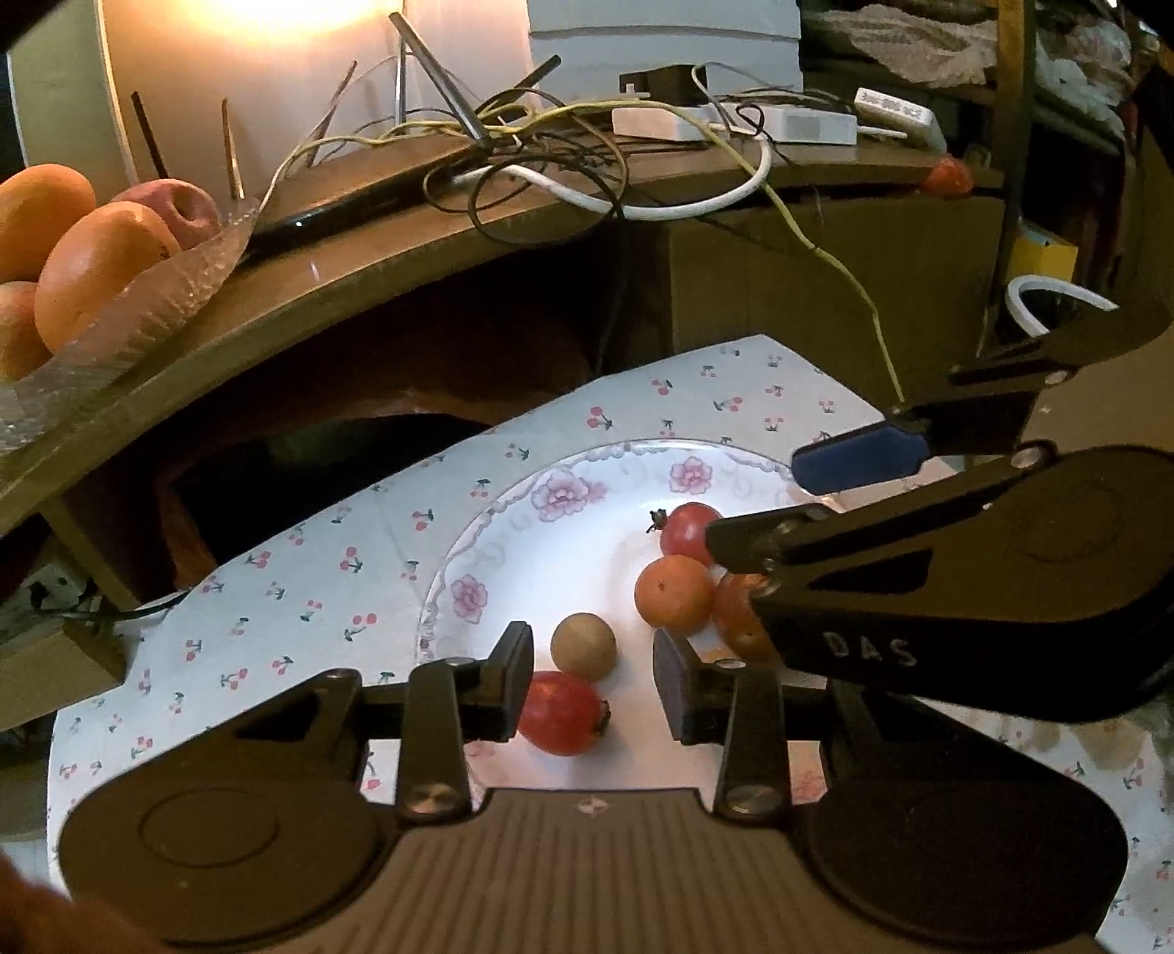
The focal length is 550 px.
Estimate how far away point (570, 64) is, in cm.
44.3
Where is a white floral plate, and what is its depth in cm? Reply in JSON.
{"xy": [564, 544], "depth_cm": 23.7}
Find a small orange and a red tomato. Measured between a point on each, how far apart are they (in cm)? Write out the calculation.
Small orange: pixel (674, 588), depth ~ 19.6 cm
Red tomato: pixel (564, 713), depth ~ 16.9 cm
Difference across the image ~ 5.4 cm
Depth difference = 19.6 - 16.9 = 2.7 cm
Straight-line distance = sqrt(difference across the image**2 + depth difference**2) = sqrt(5.4**2 + 2.7**2) = 6.0 cm
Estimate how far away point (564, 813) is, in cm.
5.5
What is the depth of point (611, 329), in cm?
38.6
